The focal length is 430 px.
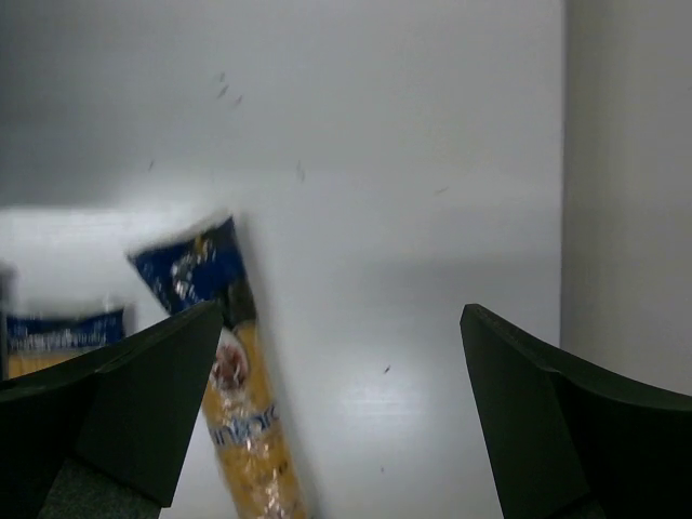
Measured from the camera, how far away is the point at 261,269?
353 millimetres

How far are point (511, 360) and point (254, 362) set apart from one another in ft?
0.847

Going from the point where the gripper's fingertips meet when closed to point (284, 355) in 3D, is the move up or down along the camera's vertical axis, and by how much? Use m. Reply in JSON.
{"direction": "down", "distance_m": 0.065}

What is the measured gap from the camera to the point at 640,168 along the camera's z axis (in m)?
0.331

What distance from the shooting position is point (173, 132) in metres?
0.338

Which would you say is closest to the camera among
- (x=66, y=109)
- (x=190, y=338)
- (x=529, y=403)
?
(x=529, y=403)

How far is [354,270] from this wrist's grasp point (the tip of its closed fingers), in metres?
0.213

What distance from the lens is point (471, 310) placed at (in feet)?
0.457

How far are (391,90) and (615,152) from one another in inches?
7.76

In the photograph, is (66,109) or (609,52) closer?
(66,109)

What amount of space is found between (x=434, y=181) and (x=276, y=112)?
144 millimetres

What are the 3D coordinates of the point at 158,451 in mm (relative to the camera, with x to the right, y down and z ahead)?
(-49, 49, 105)

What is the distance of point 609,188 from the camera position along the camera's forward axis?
1.200 feet

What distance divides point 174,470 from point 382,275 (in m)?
0.264

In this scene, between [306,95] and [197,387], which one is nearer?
[197,387]

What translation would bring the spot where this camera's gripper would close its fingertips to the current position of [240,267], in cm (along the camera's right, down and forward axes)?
(-8.2, -1.1, 17.5)

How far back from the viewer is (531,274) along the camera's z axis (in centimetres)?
38.1

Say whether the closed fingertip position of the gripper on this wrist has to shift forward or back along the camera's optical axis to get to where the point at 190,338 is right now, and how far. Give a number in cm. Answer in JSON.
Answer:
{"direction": "back", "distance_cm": 2.4}

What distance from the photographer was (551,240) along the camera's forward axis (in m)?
0.382

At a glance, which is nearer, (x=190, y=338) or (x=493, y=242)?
(x=190, y=338)

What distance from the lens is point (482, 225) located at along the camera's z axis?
0.373 metres

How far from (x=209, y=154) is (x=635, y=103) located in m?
0.342

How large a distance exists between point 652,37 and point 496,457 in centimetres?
35.0

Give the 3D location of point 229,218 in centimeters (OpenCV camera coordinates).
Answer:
(-9.6, -2.8, 32.2)

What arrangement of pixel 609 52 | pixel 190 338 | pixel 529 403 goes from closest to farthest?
pixel 529 403, pixel 190 338, pixel 609 52

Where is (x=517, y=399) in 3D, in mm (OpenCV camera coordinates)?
(38, 33, 98)

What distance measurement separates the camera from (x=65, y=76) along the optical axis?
0.327 m
